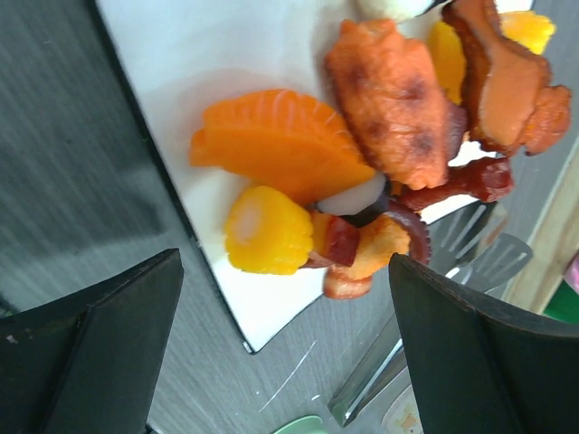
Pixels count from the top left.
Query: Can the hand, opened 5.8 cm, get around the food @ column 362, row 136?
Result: Yes.
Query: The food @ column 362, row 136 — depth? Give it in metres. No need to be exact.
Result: Approximately 0.14 m.
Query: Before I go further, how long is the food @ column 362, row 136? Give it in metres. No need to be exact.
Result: Approximately 0.08 m.
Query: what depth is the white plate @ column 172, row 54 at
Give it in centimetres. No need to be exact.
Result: Approximately 11 cm.
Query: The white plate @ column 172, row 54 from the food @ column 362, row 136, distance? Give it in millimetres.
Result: Approximately 77 mm.
